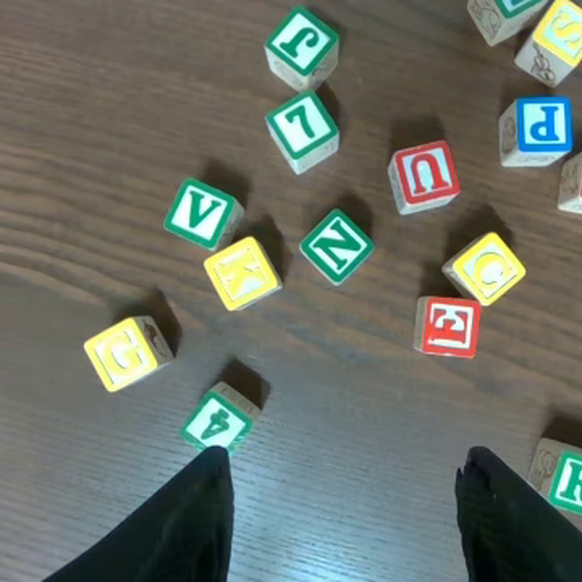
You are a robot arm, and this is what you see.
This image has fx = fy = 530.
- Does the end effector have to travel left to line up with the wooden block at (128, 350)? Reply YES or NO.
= YES
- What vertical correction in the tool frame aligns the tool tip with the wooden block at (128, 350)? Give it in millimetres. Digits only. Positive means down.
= 76
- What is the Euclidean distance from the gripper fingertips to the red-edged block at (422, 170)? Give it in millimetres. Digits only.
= 214
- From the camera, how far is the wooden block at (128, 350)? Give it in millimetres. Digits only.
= 274
